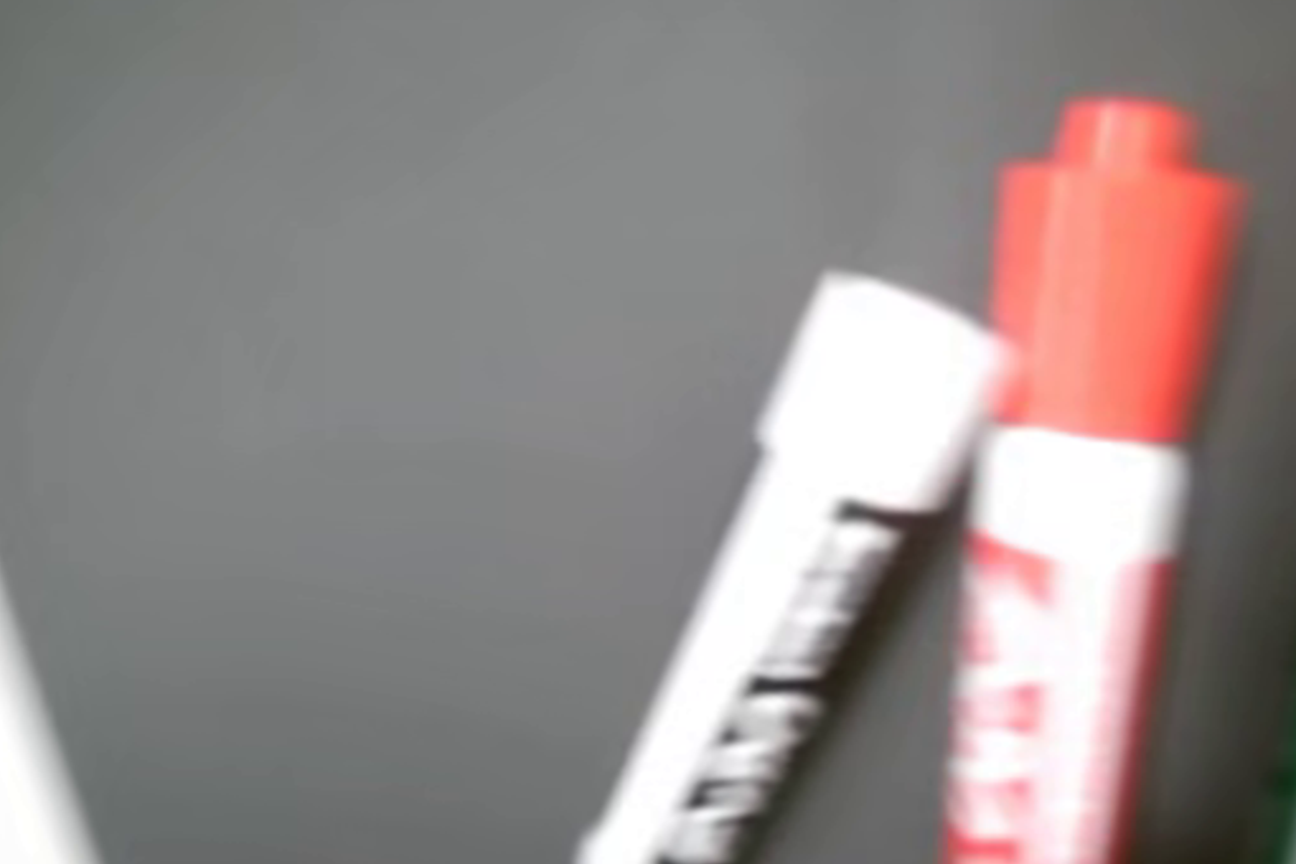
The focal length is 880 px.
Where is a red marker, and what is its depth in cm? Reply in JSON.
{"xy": [1116, 229], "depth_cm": 8.5}
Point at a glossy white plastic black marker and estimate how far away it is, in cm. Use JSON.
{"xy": [872, 415], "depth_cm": 9.9}
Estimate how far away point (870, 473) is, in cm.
10.1
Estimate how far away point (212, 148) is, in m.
0.139
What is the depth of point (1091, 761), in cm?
10.0
